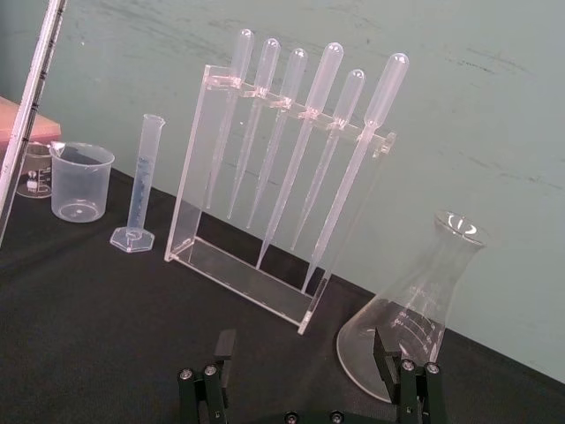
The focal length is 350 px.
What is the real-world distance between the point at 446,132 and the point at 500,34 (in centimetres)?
14.7

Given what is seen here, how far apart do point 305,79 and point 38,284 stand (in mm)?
509

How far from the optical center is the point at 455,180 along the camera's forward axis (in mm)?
568

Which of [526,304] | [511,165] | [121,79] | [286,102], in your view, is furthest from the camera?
[121,79]

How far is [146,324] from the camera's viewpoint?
0.900 ft

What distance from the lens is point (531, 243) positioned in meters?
0.558

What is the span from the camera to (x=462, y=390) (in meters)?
0.319

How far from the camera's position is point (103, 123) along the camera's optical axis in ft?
2.640

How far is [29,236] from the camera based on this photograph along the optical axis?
12.53 inches

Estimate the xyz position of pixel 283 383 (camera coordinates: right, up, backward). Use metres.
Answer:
(-0.002, -0.128, -0.266)

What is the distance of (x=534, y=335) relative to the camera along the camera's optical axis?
601 mm

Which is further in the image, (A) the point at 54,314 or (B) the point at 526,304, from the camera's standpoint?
(B) the point at 526,304

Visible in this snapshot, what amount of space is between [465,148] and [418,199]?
0.109 m

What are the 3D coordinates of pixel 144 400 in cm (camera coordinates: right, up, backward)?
(-9.2, -11.8, -22.3)

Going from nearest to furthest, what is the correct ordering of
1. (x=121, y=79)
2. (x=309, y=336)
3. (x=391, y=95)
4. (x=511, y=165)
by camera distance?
(x=391, y=95)
(x=309, y=336)
(x=511, y=165)
(x=121, y=79)

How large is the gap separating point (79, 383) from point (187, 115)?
0.599m

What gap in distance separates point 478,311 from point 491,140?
306 millimetres

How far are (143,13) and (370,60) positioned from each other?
0.456 metres

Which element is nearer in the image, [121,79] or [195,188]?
[195,188]

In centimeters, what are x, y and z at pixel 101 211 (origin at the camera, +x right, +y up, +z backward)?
(-19.7, 0.7, -37.1)

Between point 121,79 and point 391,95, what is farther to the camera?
point 121,79

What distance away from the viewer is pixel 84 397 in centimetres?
21.3

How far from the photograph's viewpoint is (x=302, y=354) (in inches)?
11.71
